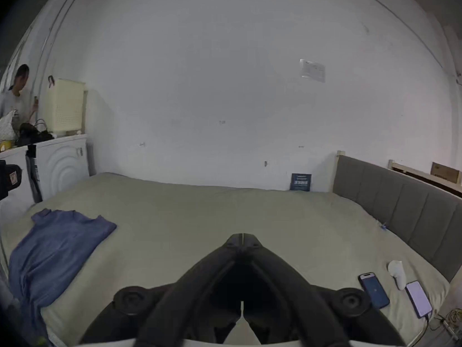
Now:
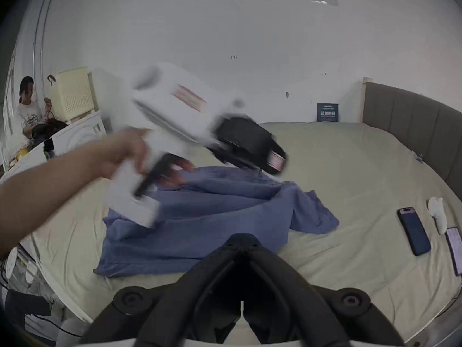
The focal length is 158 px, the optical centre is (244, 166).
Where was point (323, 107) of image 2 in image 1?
[297, 177]
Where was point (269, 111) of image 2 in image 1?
[247, 177]
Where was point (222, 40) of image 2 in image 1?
[215, 102]
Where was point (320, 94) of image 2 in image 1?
[296, 165]
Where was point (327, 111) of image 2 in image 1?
[300, 180]
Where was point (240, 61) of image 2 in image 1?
[228, 126]
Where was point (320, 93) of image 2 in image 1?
[295, 164]
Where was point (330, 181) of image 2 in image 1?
[298, 254]
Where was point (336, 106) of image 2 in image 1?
[309, 176]
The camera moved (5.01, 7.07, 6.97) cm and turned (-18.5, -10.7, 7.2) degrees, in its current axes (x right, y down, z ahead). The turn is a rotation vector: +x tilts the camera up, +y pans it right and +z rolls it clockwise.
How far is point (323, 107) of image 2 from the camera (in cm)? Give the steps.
Match in image 1: (297, 177)
Lens distortion: too large to triangulate
Depth ≈ 101.7 cm
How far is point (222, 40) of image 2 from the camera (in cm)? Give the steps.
Match in image 1: (215, 102)
Lens distortion: too large to triangulate
Depth ≈ 82.2 cm
